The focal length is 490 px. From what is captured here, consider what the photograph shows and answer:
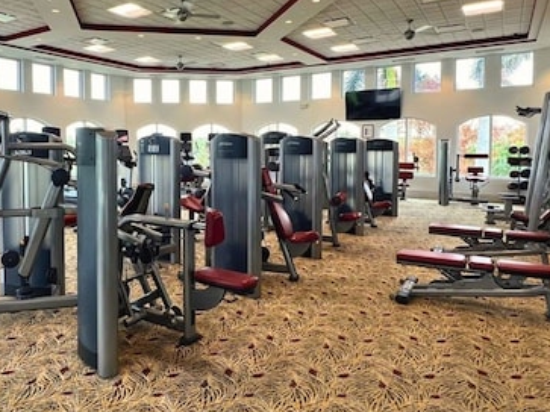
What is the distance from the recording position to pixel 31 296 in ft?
13.5

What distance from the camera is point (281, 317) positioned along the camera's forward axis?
392 centimetres

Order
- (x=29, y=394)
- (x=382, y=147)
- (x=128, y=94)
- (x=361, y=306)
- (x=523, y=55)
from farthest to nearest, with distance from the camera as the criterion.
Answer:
(x=128, y=94) > (x=523, y=55) > (x=382, y=147) > (x=361, y=306) > (x=29, y=394)

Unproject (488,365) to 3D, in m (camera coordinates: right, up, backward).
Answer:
(1.30, -0.97, -3.10)

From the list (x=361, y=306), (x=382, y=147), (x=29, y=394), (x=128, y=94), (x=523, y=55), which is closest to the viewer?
(x=29, y=394)

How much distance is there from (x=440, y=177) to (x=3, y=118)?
10805 millimetres

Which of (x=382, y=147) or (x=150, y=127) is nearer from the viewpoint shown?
(x=382, y=147)

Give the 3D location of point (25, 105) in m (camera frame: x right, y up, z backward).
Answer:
(-6.58, 2.65, -12.58)

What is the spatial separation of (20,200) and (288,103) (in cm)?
1280

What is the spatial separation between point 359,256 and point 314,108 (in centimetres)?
1034

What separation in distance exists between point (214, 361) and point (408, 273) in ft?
9.81

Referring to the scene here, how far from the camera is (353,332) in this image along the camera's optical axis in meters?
3.62

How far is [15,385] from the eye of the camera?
8.79 feet

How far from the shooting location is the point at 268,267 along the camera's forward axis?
5.25 metres

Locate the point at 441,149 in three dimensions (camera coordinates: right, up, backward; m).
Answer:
(4.09, 1.41, -12.44)

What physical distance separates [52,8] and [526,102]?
11.2 metres

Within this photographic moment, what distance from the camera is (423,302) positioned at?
172 inches

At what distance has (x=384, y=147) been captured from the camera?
1004 centimetres

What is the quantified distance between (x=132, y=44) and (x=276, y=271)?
340 inches

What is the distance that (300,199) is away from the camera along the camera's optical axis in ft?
20.3

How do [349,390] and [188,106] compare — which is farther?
[188,106]

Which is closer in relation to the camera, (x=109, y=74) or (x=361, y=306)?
(x=361, y=306)

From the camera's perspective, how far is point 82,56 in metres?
12.8
